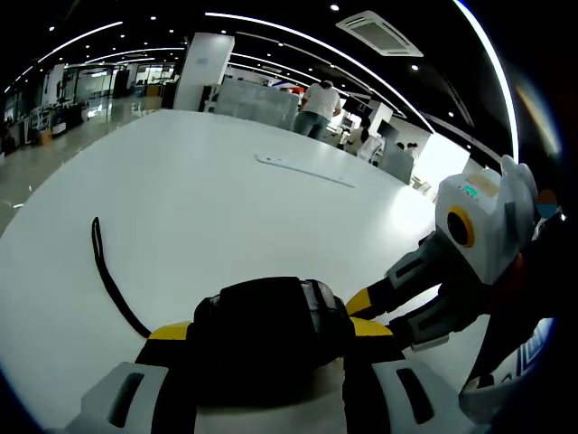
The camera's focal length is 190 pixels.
camera range to the point at (197, 90) (centimetres):
309.9
distance between the point at (256, 124) and the point at (169, 269) (centimetres):
74.7
depth of the point at (153, 137) (centimetres):
34.8
the point at (427, 147) observed depth (centimetres):
401.6
